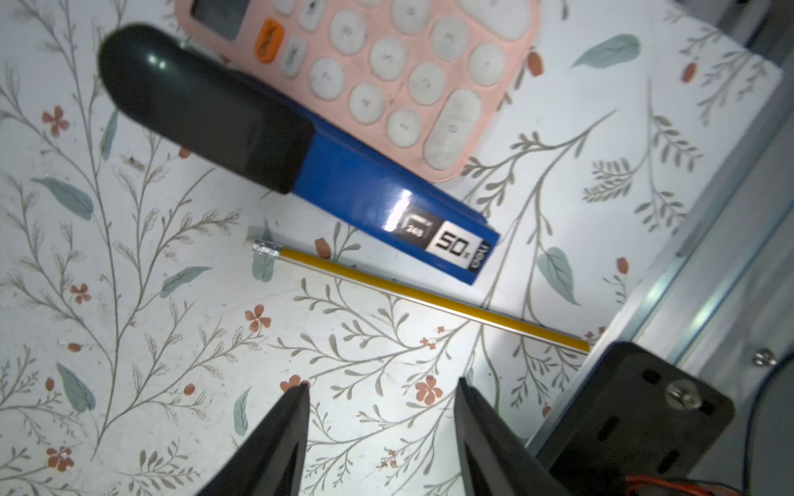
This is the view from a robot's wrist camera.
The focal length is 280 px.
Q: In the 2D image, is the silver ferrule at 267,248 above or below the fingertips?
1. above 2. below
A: 1
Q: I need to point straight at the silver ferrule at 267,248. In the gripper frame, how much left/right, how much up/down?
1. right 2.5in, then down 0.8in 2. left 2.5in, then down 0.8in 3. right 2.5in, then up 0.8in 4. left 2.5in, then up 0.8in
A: 4
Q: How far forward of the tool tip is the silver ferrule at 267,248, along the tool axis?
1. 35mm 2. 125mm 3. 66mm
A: 3
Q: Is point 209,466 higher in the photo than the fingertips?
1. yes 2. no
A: 2
